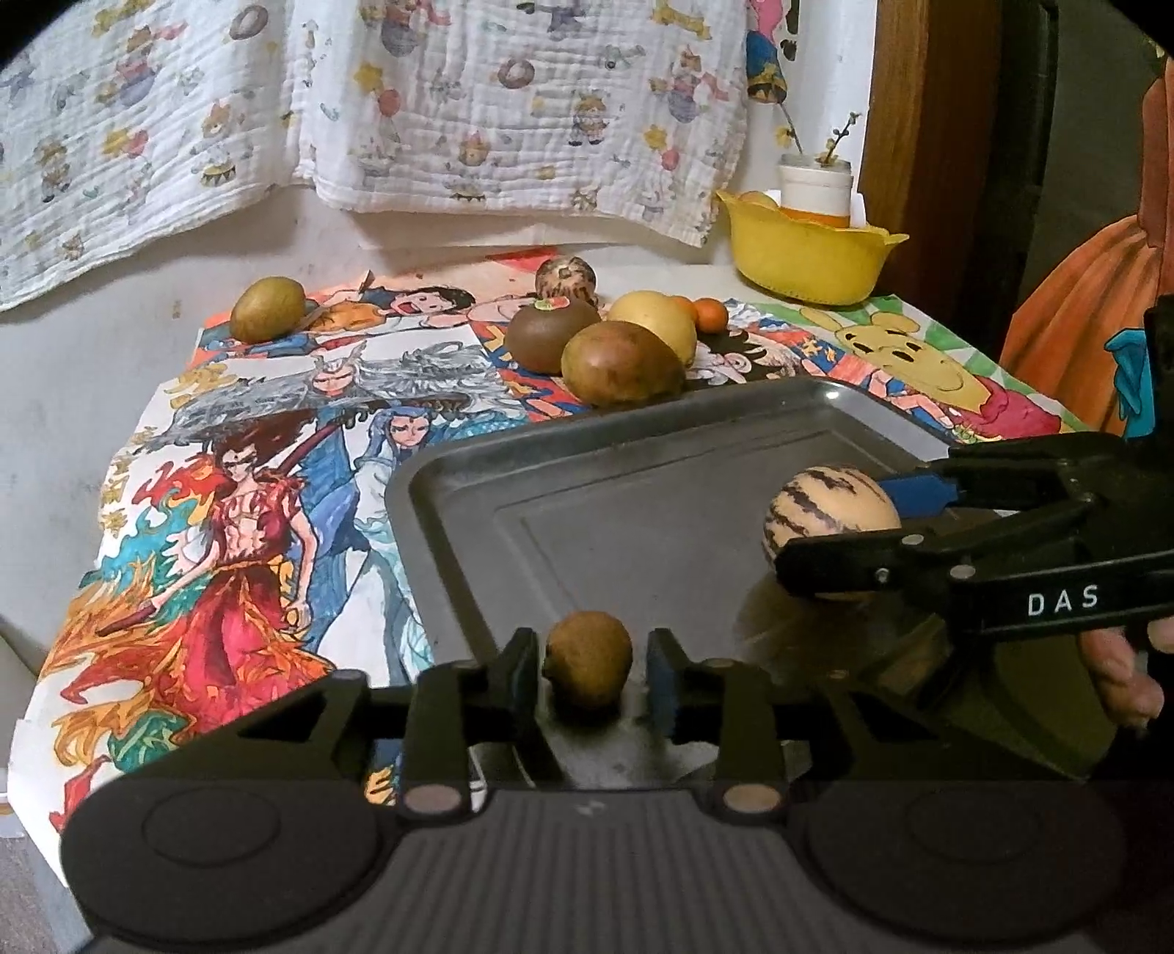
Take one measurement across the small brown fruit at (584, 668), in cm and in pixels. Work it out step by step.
Actual size ≈ 2.9 cm
Edges: (575, 708), (599, 611)
Apparent size = √((599 − 575)² + (708 − 611)²) = 100 px
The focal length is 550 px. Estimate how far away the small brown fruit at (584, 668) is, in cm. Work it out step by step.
Depth = focal length × actual size / apparent size = 550 × 2.9 / 100 = 15.9 cm
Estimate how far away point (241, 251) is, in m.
0.406
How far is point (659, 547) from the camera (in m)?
0.225
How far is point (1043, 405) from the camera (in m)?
0.394
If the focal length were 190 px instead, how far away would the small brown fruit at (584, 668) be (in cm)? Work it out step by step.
Depth = focal length × actual size / apparent size = 190 × 2.9 / 100 = 5.5 cm
